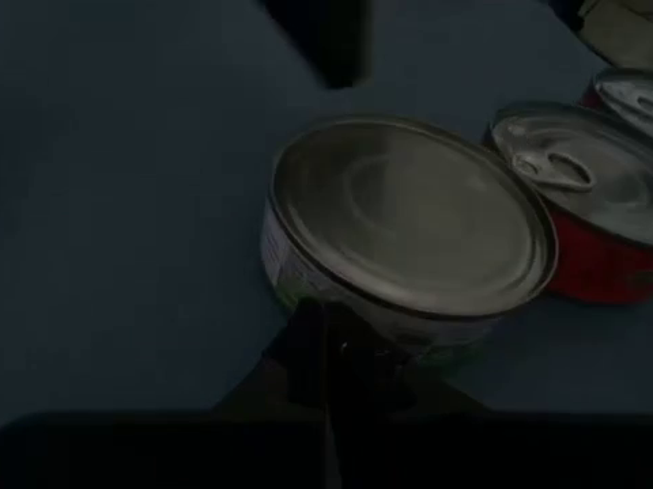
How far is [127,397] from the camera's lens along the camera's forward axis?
10.6 cm

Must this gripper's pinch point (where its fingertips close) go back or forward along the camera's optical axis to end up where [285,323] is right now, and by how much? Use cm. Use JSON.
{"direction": "forward", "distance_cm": 2.1}

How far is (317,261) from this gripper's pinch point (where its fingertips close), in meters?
0.016

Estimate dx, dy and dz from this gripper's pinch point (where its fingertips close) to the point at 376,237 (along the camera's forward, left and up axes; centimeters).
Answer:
(0.8, -1.2, 2.2)

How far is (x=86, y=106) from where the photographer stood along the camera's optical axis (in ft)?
0.591

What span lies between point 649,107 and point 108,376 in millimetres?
253

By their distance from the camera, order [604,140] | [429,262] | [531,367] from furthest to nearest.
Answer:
1. [604,140]
2. [531,367]
3. [429,262]

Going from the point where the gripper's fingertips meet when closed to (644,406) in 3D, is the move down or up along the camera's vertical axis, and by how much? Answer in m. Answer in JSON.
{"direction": "down", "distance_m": 0.030}

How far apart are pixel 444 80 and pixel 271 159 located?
0.140 m

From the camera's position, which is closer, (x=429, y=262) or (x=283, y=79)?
(x=429, y=262)

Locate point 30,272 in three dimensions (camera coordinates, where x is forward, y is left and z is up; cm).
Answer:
(12.2, 8.7, -0.8)

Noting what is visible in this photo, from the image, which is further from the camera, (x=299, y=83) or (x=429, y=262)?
(x=299, y=83)

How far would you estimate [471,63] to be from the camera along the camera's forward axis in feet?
0.968

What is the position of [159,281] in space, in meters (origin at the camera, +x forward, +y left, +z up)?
(0.130, 0.051, -0.011)

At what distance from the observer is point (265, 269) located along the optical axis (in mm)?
143

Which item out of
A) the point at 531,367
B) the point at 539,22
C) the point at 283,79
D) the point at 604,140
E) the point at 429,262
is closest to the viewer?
the point at 429,262

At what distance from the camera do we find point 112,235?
138 mm

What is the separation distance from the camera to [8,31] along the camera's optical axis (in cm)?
20.7

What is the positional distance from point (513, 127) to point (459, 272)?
93mm

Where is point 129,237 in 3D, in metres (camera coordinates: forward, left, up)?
(0.139, 0.064, 0.002)

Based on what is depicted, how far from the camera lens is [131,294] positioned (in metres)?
0.125

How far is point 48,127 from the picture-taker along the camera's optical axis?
0.545 ft

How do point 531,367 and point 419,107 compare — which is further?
point 419,107

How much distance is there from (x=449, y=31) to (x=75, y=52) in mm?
250

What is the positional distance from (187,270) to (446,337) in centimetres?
7.9

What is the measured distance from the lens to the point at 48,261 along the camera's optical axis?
12.6 centimetres

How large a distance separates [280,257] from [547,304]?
0.101m
